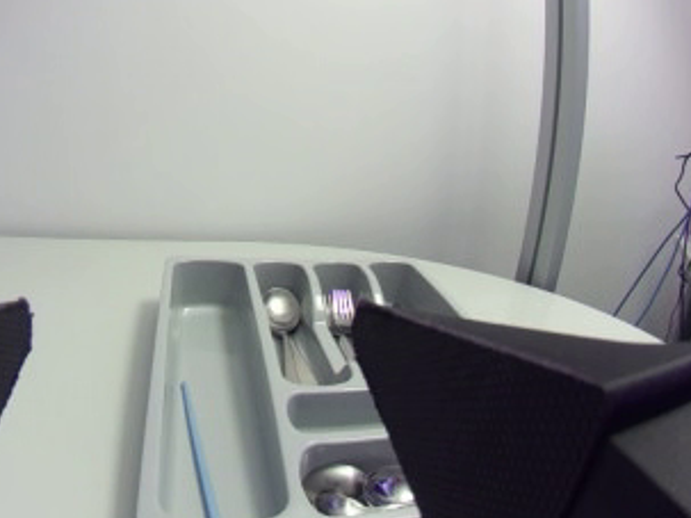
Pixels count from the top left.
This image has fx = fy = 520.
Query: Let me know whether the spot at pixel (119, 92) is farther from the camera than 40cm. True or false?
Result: true
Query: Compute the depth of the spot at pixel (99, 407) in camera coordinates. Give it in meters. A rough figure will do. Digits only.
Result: 0.36
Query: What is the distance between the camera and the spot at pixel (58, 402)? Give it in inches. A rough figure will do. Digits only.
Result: 14
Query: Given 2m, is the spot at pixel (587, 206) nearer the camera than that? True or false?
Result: true
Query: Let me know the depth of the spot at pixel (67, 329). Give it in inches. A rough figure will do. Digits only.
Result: 18
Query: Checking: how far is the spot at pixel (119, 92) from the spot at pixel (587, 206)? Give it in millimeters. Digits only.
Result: 942
